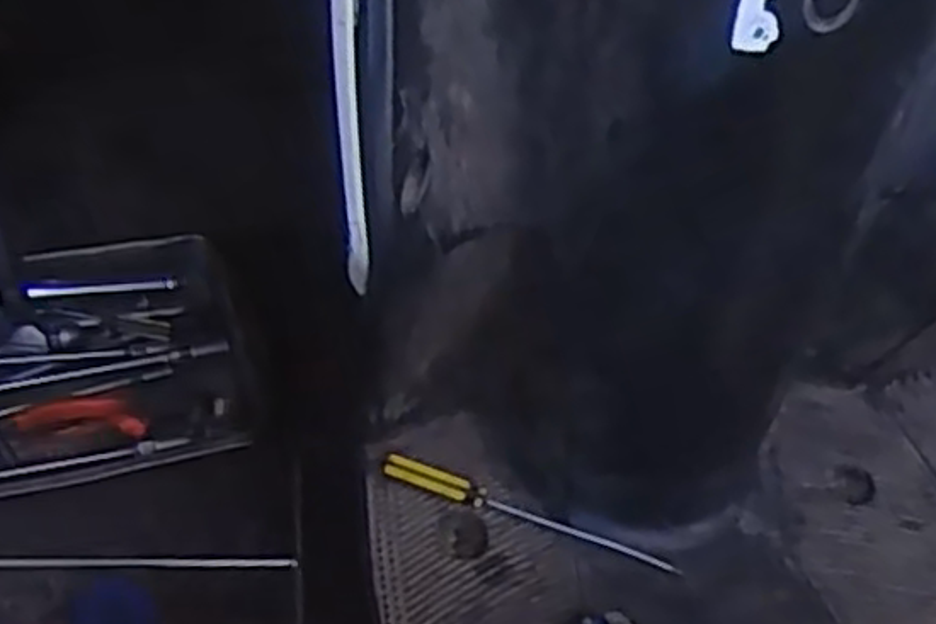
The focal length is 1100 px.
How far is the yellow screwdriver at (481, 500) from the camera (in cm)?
67.0
